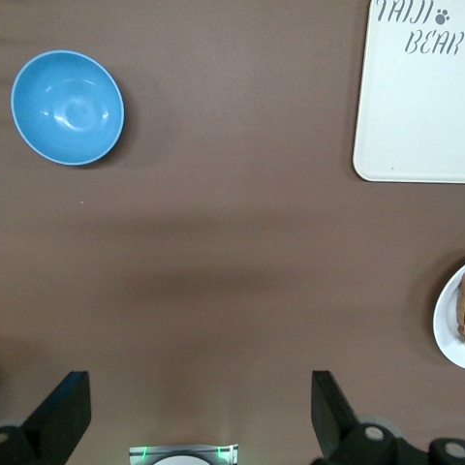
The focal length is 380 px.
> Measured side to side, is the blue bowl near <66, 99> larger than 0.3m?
No.
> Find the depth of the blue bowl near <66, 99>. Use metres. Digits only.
0.486
